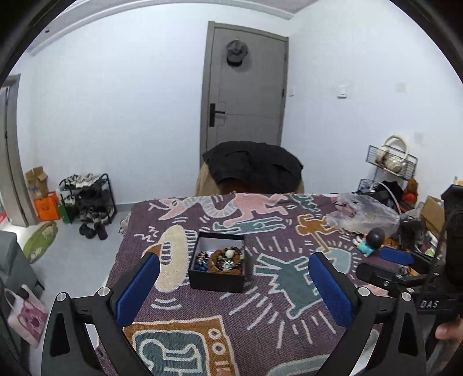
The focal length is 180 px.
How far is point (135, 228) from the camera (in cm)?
45.5
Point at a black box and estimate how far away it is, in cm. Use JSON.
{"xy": [208, 243], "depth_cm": 40.4}
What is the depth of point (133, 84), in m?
1.23
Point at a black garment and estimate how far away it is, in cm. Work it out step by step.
Location: (269, 169)
Edge pixels: (202, 156), (300, 174)
Apparent span = √((300 − 202)² + (174 − 156)²) = 100 px
Real span ≈ 48.2 cm
Distance = focal length × real span / apparent span = 180 × 48.2 / 100 = 86.8 cm
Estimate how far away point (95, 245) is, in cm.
127.4
